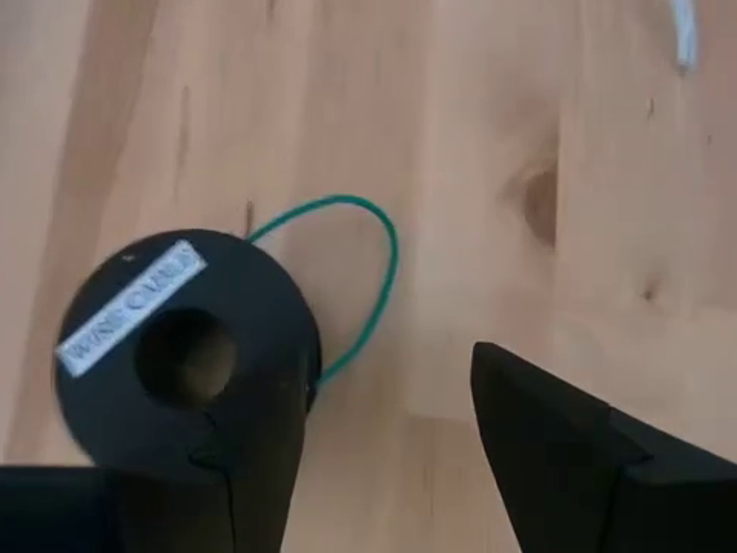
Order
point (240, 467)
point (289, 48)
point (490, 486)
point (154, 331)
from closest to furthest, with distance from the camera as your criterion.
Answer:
point (240, 467) < point (154, 331) < point (490, 486) < point (289, 48)

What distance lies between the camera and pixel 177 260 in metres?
0.124

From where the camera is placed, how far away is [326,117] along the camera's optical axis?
0.548 ft

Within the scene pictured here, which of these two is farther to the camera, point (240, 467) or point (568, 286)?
point (568, 286)

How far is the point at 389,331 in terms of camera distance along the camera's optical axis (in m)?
0.154

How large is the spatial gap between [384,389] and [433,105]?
9.3cm

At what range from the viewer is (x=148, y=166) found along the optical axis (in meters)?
0.169

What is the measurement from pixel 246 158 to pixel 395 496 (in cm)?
11.7

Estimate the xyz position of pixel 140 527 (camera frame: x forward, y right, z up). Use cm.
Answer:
(3.6, -1.7, -1.9)

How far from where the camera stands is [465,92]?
165 mm

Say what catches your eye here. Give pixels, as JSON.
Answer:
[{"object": "black spool", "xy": [188, 346]}, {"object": "teal-green cord", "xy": [387, 284]}]

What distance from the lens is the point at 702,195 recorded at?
6.07 inches

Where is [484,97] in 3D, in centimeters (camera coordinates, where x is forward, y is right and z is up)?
(16.4, 3.8, 5.8)

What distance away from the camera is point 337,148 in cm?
16.5

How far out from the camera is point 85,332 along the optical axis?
0.119 meters

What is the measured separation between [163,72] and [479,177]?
0.117 metres

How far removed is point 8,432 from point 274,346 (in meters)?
0.106

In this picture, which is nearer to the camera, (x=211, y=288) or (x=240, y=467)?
(x=240, y=467)
